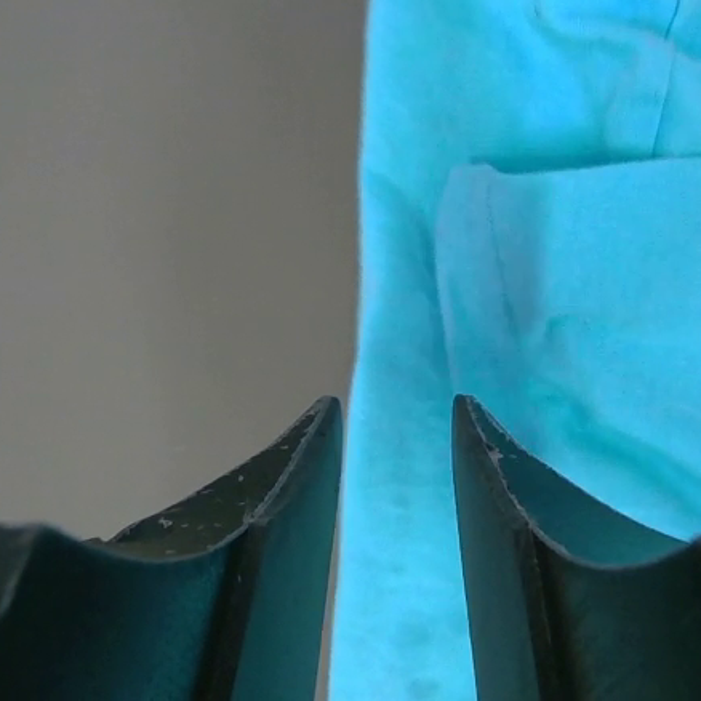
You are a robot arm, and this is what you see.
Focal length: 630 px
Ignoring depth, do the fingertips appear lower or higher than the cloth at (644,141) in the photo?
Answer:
lower
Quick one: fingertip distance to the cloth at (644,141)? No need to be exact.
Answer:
about 0.09 m
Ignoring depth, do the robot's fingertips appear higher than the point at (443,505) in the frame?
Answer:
yes
